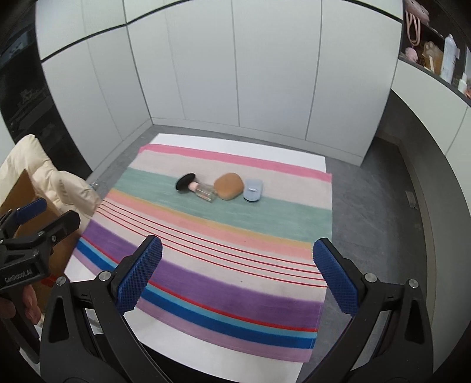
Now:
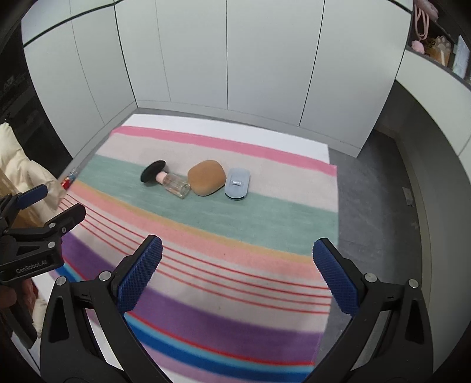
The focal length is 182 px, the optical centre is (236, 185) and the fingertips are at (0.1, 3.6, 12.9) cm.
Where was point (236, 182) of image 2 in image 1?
[252, 189]
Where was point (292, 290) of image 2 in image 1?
[296, 268]
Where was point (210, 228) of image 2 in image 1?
[233, 223]
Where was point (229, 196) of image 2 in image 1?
[246, 199]
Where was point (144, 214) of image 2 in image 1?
[180, 215]
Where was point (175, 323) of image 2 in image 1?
[206, 296]
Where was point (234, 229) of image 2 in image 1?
[252, 224]
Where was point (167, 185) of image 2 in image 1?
[198, 192]
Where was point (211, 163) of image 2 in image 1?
[232, 175]
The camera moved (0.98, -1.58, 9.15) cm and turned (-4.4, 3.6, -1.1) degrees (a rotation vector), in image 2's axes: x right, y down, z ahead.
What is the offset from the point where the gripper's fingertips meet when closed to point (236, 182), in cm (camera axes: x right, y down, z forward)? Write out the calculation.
Same point in image 1: (252, 189)
Lens distortion: small
With the camera's turn undone = (252, 189) rotated by (4.4, -3.6, 1.1) degrees = (241, 175)
Shift in y = 175 - 182 = -7 px, too small to triangulate
Depth: about 29.2 cm
Right of the camera = (x - centre x) * depth / focal length = (236 - 236) * 29.2 / 182 = 0.0 cm
Down from the camera = (y - centre y) * depth / focal length = (182 - 185) * 29.2 / 182 = -0.5 cm
From the fingertips = (right, down, depth) - fingertips = (0.0, -0.5, 29.2) - (0.1, 3.6, 12.9) = (-0.1, -4.1, 16.3) cm
Between the fingers? no
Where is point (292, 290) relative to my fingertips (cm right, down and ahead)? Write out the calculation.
Same point in image 1: (296, 268)
Lens distortion: too large to triangulate
Depth: about 20.3 cm
Right of the camera: about 7.4 cm
Down from the camera: about 14.0 cm
From the fingertips = (right, down, depth) - fingertips = (7.4, 14.0, 20.3) - (0.1, 3.6, 12.9) = (7.3, 10.4, 7.4) cm
Between the fingers? no
